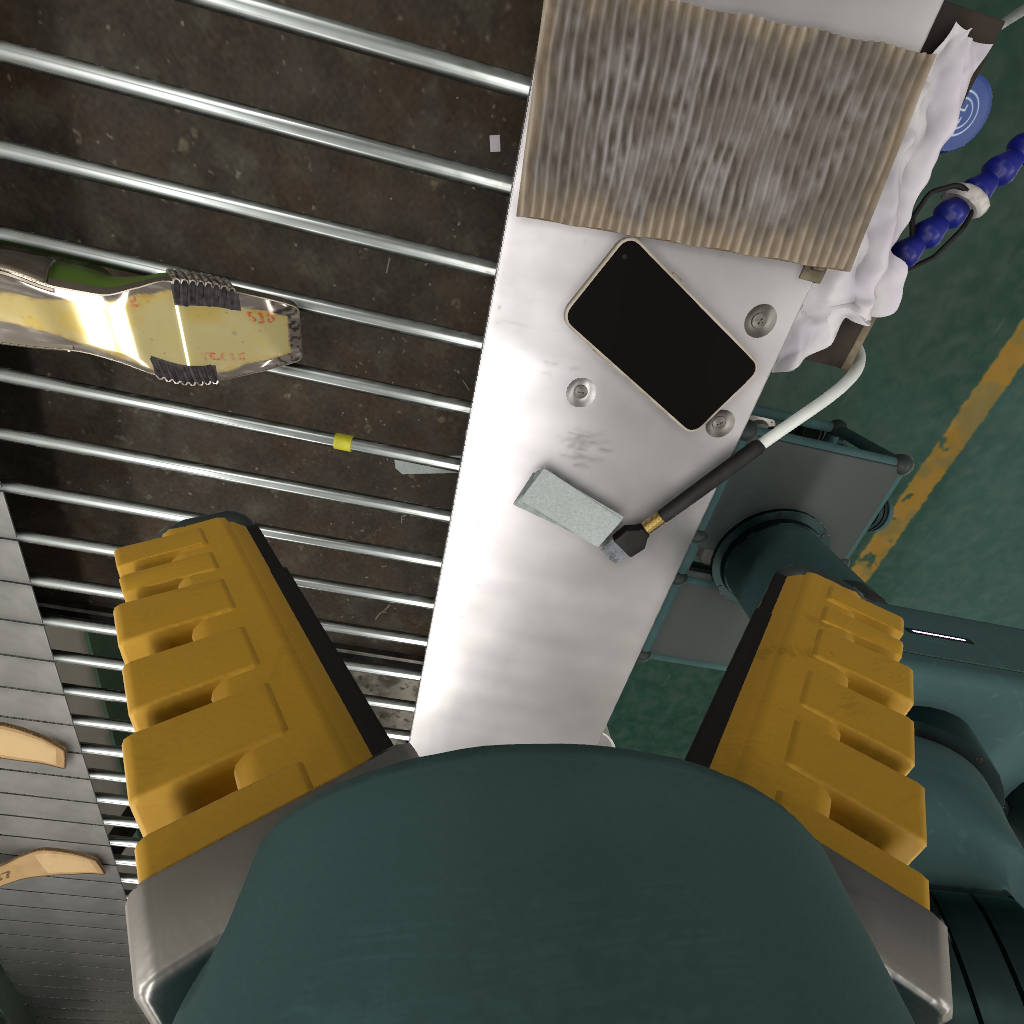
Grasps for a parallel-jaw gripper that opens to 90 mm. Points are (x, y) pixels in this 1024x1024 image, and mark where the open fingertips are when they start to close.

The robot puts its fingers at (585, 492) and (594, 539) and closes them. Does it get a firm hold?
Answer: No

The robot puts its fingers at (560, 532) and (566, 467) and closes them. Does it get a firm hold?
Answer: Yes

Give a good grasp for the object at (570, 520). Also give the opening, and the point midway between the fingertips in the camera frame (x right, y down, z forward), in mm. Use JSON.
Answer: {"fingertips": [[545, 530], [588, 480]], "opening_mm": 67, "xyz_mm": [52, -6, 477]}

